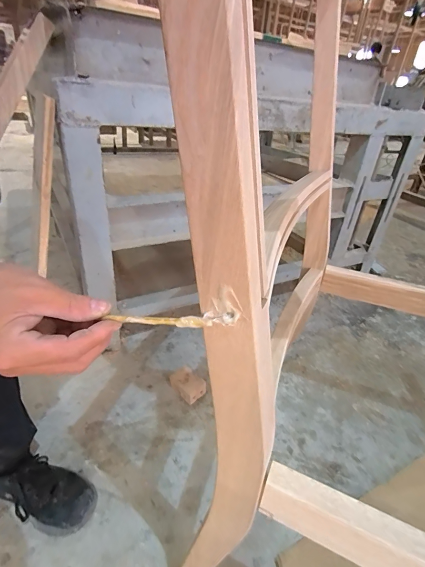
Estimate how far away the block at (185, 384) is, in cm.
87.1
